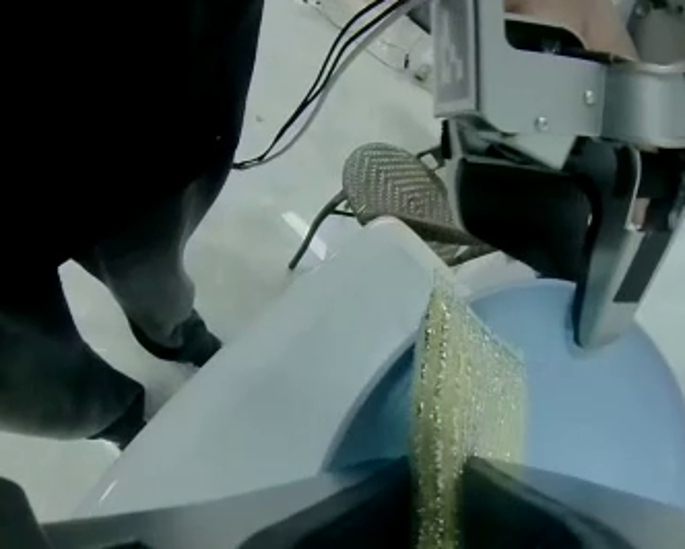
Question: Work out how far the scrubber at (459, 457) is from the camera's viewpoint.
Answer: Around 8.3 cm.

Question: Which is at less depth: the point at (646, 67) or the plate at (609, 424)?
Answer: The point at (646, 67).

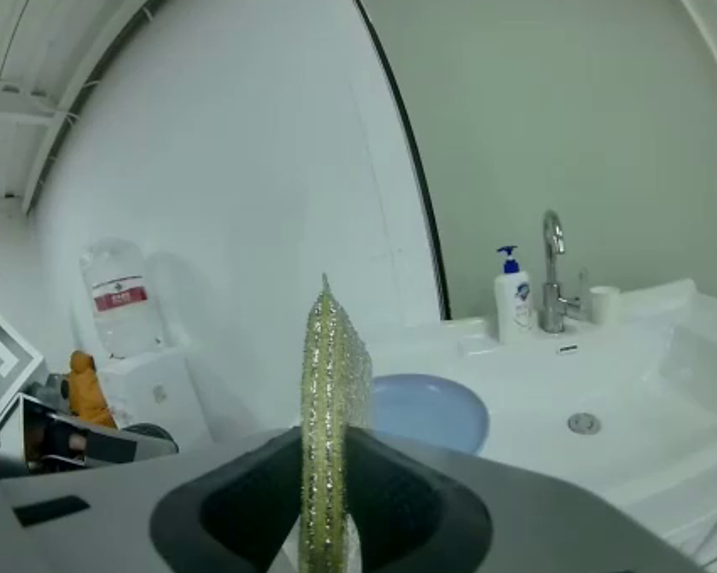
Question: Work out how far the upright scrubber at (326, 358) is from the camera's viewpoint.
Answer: Around 9.5 cm.

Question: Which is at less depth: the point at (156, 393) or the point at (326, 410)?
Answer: The point at (326, 410).

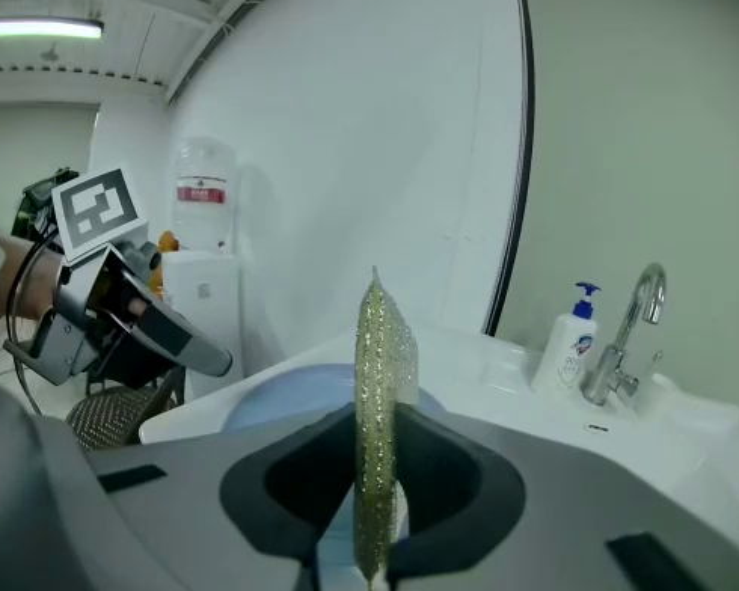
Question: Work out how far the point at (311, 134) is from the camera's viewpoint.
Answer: Around 64.6 cm.

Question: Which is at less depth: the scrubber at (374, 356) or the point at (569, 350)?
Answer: The scrubber at (374, 356).

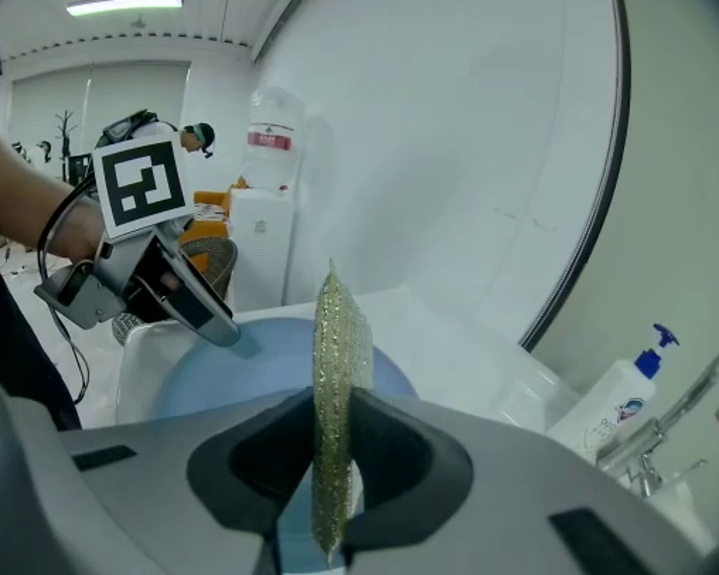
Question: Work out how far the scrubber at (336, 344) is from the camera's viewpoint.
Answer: Around 9.6 cm.

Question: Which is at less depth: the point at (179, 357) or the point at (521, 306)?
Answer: The point at (179, 357).

